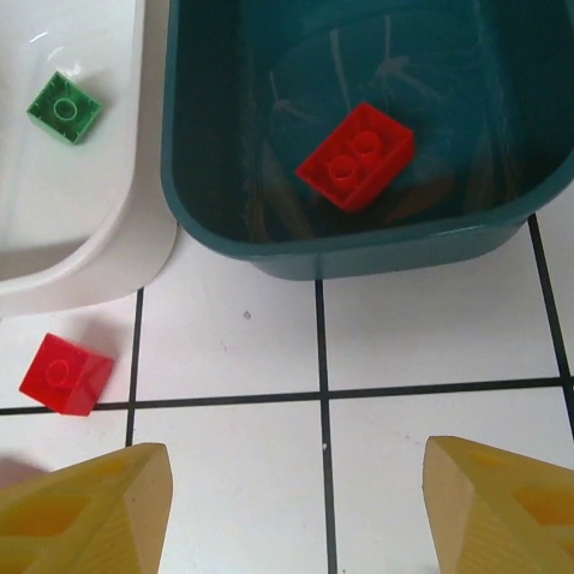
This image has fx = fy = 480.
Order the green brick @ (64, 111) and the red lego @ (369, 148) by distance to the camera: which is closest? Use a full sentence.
In the depth comparison of the green brick @ (64, 111) and the red lego @ (369, 148), the closer one is the red lego.
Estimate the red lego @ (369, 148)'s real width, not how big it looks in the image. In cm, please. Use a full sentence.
Measured across, the red lego @ (369, 148) comes to 4.8 centimeters.
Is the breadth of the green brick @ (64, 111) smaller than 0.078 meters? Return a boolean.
True
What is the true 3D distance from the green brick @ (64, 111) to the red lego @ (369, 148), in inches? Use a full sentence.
The real-world distance between the green brick @ (64, 111) and the red lego @ (369, 148) is approximately 7.7 inches.
